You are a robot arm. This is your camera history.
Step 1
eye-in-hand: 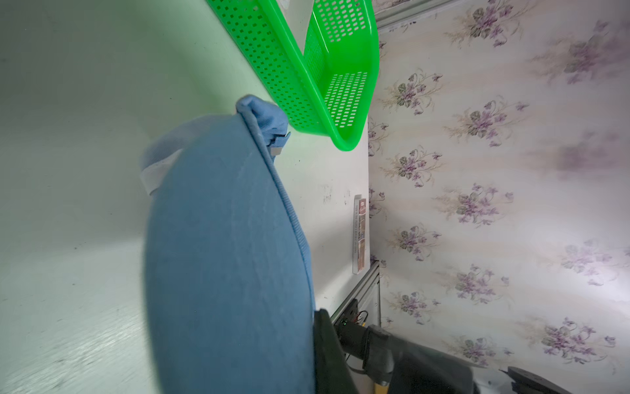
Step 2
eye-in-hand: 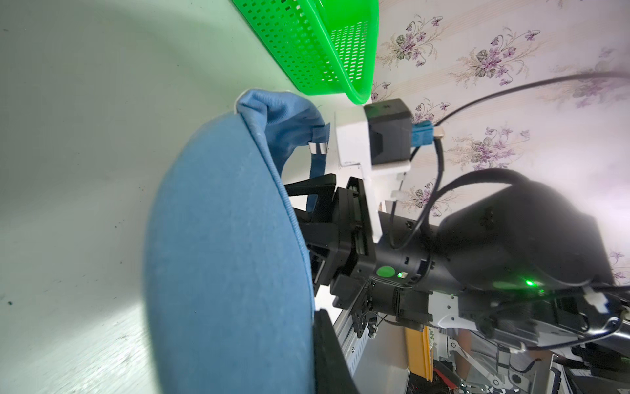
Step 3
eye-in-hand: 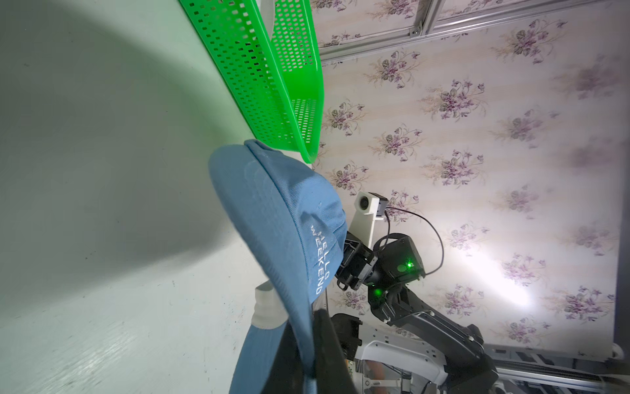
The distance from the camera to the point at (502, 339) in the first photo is 26.3 inches.
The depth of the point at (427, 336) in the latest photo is 17.5 inches.
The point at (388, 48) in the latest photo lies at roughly 29.7 inches from the camera.
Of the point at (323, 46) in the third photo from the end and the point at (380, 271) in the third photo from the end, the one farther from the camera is the point at (380, 271) in the third photo from the end.
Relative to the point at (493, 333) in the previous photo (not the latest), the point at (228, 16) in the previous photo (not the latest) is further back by 2.1 inches.
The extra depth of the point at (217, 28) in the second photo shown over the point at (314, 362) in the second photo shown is 6.5 inches.
